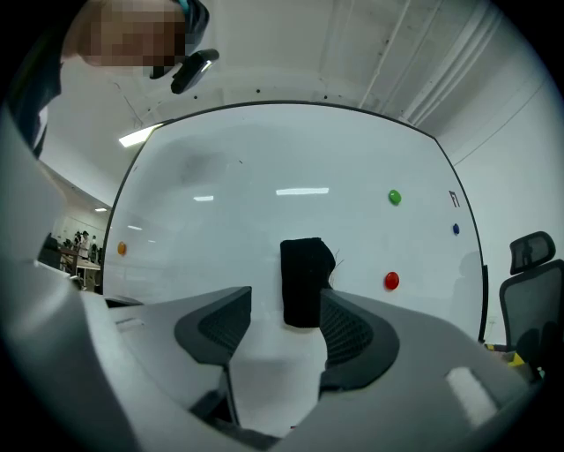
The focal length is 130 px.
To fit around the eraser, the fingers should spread 0.06 m.
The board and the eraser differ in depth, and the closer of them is the eraser.
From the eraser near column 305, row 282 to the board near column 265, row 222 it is 0.11 m.
